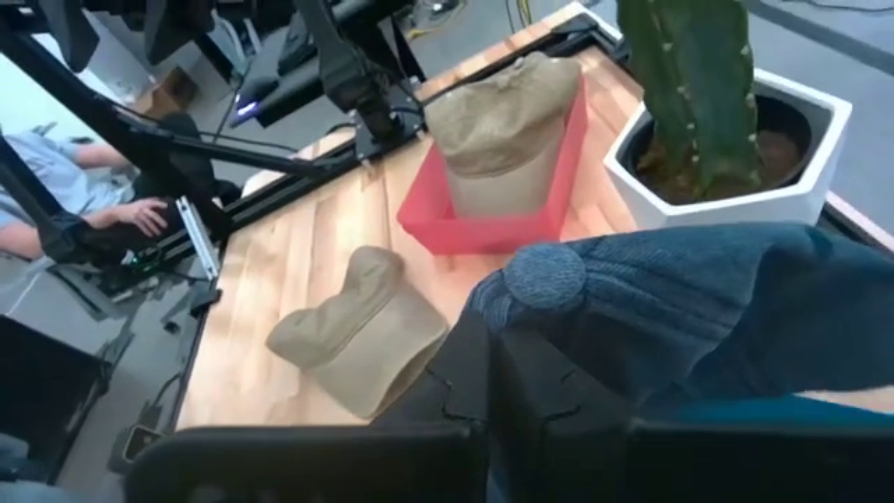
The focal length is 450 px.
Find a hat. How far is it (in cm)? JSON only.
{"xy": [361, 341], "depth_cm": 46.5}
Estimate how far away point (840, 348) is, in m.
0.14
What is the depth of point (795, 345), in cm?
13.5
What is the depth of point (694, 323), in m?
0.11
